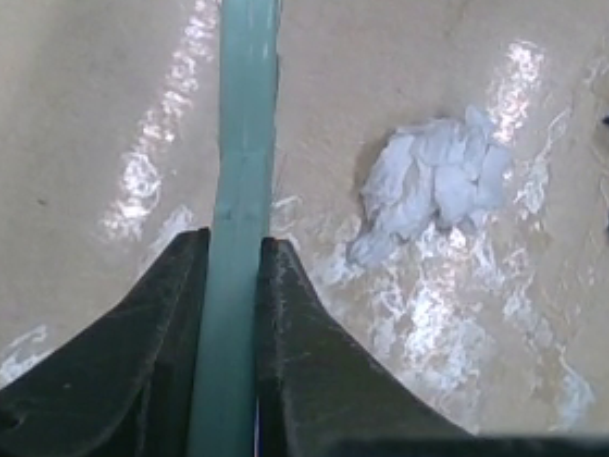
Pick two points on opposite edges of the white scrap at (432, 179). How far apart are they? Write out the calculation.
Real size ≈ 5.7 cm
Edges: (364, 205), (507, 152)
Apparent size = √((507 - 364)² + (205 - 152)²) = 153 px
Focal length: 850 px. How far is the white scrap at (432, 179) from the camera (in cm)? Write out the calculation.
Distance from the camera = focal length · real size / apparent size = 850 · 5.7 / 153 = 31.7 cm
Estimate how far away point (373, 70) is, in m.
0.341
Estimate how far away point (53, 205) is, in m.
0.323
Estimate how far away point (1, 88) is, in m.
0.327
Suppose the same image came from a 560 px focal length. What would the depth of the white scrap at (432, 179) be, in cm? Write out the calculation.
Distance from the camera = focal length · real size / apparent size = 560 · 5.7 / 153 = 20.9 cm
